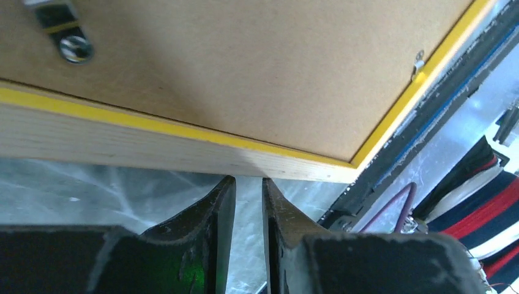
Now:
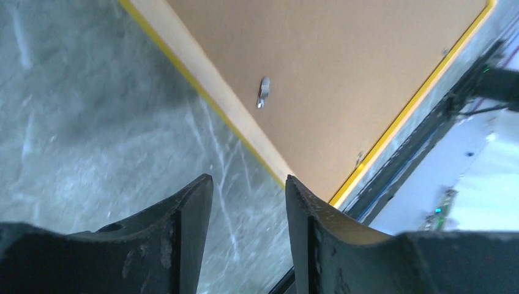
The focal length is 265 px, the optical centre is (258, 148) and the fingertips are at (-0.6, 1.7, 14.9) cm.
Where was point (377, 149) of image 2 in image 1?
[460, 34]
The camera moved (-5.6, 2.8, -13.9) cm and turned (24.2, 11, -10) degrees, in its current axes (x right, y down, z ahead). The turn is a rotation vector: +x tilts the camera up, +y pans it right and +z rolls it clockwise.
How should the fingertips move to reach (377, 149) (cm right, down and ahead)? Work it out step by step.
Same point in image 1: (460, 34)
Lens distortion: small
With the camera's turn undone = (460, 34) rotated by (-24.2, -11, 10) degrees = (385, 184)
Parallax in y = 184 - 149 = 35 px
Pixels from centre = 184 - 148 = 36 px
Depth = (focal length · move down - pixels from centre · move ahead) / parallax = (265 · 2.8 - 36 · (-13.9)) / 35 = (742 - (-500.4)) / 35 = 1242.4 / 35 = 35.5 cm
Right of the camera = (x - centre x) · depth / focal length = (377 - 258) · 35.5 / 265 = 15.9 cm
Down from the camera = (y - centre y) · depth / focal length = (149 - 148) · 35.5 / 265 = 0.1 cm
Offset = (right, down, depth) - fingertips = (15.9, 0.1, 35.5) - (-0.6, 1.7, 14.9) = (16.5, -1.6, 20.6) cm
Would closing now pinch that exact spot? no
